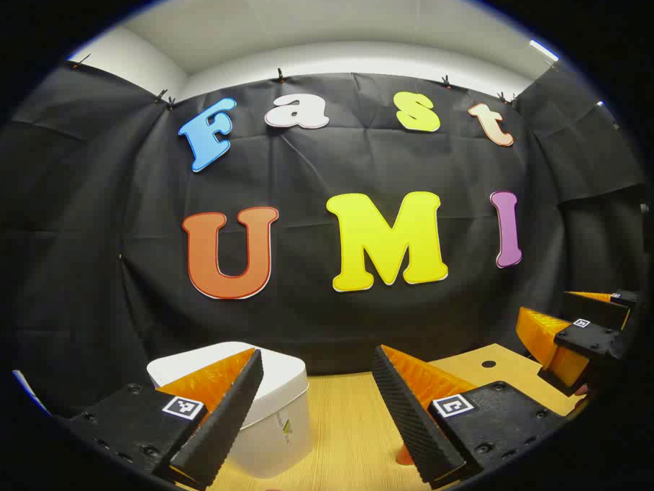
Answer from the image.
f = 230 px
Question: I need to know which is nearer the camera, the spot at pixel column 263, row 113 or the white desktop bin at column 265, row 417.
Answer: The white desktop bin at column 265, row 417, by the look of it.

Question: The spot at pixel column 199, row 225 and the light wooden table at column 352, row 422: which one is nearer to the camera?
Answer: I'd say the light wooden table at column 352, row 422.

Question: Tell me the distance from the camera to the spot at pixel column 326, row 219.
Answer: About 62.7 centimetres.

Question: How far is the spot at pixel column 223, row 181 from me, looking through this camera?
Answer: It's 65.0 centimetres away.

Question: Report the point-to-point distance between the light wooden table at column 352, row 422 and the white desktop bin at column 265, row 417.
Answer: They're about 33.9 centimetres apart.

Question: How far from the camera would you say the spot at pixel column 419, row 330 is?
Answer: About 60.1 centimetres from the camera.

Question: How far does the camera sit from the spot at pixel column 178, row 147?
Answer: 66.8 centimetres or so.

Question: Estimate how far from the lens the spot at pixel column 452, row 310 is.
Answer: The depth is 59.8 centimetres.

